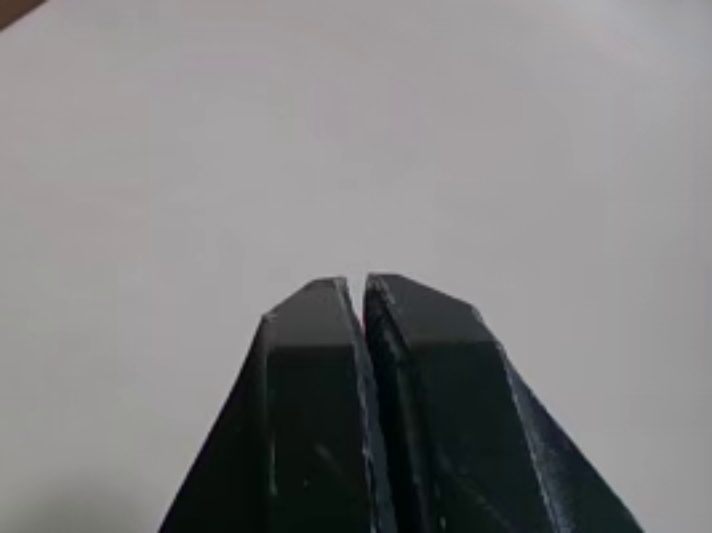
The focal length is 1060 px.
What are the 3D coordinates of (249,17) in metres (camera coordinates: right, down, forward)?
(-0.024, -0.057, 0.235)

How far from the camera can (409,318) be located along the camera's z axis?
0.273 ft

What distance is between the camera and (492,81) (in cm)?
23.9

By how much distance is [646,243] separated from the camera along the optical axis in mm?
206

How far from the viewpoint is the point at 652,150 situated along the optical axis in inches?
9.21

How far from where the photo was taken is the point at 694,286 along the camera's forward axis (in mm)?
200

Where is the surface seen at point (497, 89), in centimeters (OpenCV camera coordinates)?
(3.1, -4.0, 23.7)

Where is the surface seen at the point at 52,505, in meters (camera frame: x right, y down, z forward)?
(-0.038, 0.030, 0.129)

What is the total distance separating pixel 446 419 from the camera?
0.236ft

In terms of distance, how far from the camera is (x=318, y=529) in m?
0.064

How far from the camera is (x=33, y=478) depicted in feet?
0.433

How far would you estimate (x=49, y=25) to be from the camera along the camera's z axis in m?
0.214
